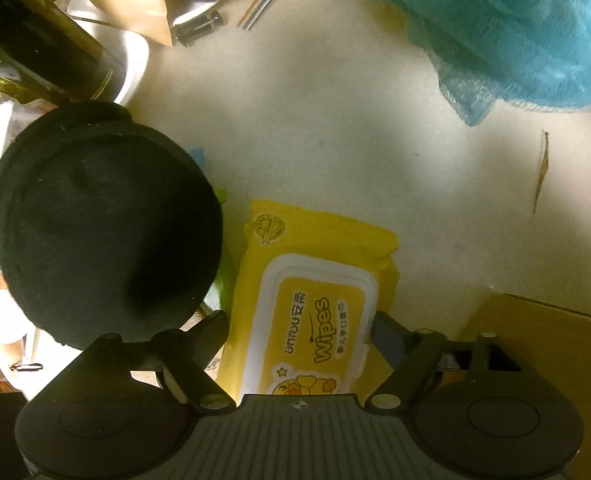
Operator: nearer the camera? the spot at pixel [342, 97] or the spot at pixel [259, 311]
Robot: spot at pixel [259, 311]
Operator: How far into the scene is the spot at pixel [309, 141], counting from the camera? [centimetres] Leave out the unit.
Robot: 18.0
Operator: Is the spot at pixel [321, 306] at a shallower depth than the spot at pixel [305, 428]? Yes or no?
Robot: no
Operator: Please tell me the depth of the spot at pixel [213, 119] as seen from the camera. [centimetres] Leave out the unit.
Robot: 18.8
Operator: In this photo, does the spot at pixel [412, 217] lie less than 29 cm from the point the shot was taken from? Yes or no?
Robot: yes
